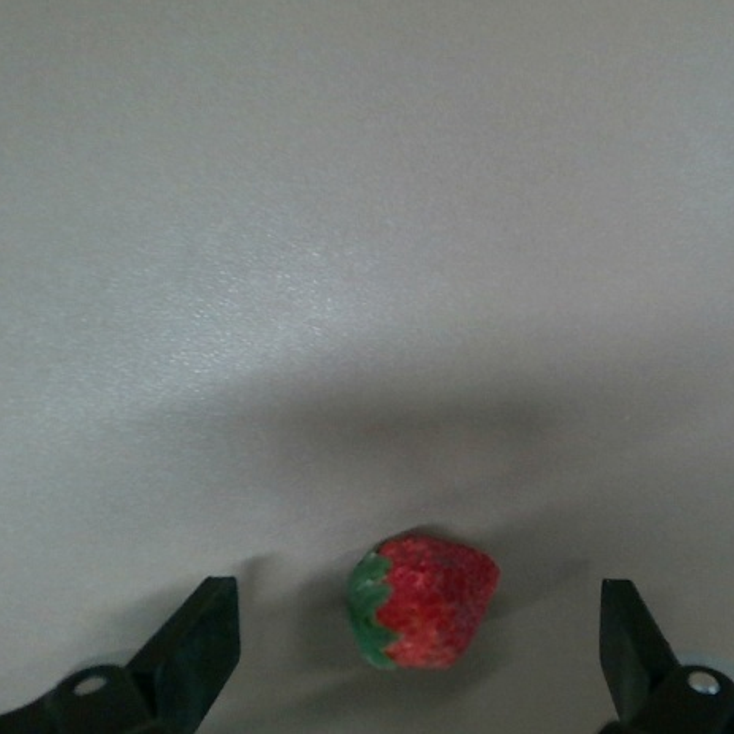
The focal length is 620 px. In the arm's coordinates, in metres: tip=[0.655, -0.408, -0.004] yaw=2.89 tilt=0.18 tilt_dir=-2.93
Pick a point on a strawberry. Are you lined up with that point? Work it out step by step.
Strawberry: at (420, 590)
Spot straight below the gripper: (421, 592)
Gap right in the image ≈ -0.001 m
Gap up in the image ≈ 0.006 m
Image right, in the arm's axes = (cos(yaw), sin(yaw)) = (cos(2.89), sin(2.89)) = (-0.969, 0.249)
Image up, in the arm's axes = (-sin(yaw), cos(yaw)) = (-0.249, -0.969)
Move = gap right × image right + gap up × image up = -0.001 × (-0.969, 0.249) + 0.006 × (-0.249, -0.969) = (-0.001, -0.006) m
Goal = tip + move = (0.655, -0.408) + (-0.001, -0.006) = (0.654, -0.414) m
Distance to move = √((-0.001)² + (-0.006)²) = 0.006 m
Lined up (within 0.02 m)? 0.006 < 0.02, so yes
